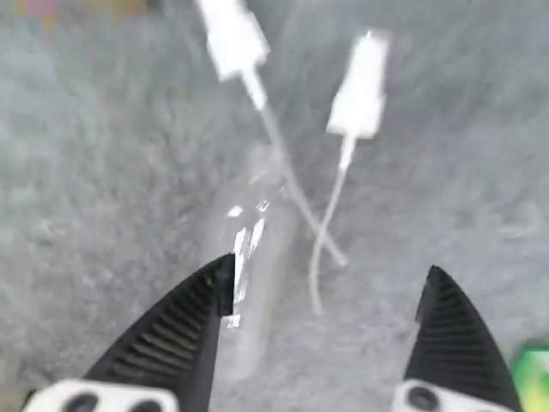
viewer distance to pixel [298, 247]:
0.217 m
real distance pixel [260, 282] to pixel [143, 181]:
0.084 m
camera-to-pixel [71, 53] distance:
0.176 m
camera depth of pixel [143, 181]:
0.196 m
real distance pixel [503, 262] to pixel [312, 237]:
0.119 m
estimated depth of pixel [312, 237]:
0.216 m
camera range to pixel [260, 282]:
0.221 m
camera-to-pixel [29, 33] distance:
0.171 m
